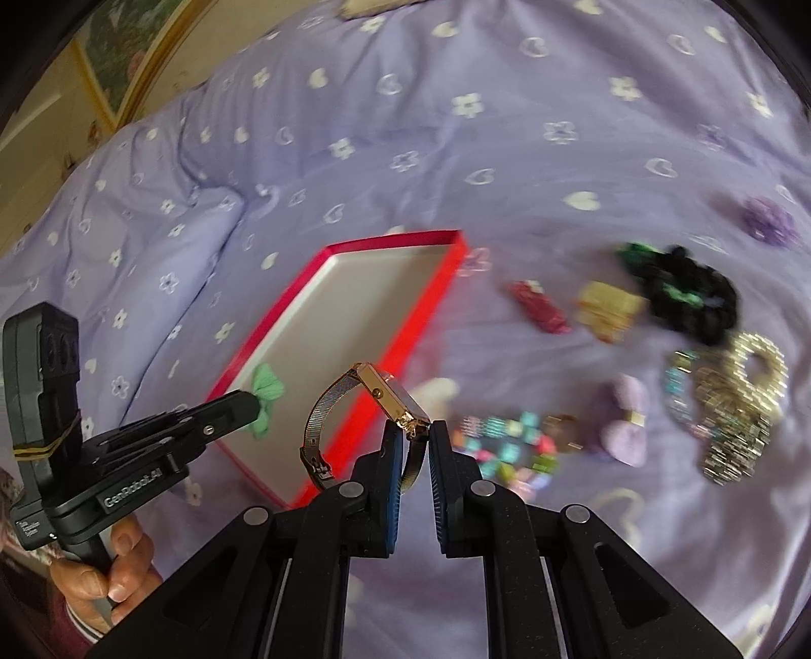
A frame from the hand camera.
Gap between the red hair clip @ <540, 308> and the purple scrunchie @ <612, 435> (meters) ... 0.055
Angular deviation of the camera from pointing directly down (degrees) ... 46
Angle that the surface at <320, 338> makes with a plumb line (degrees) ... 86
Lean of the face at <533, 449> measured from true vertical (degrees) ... 84
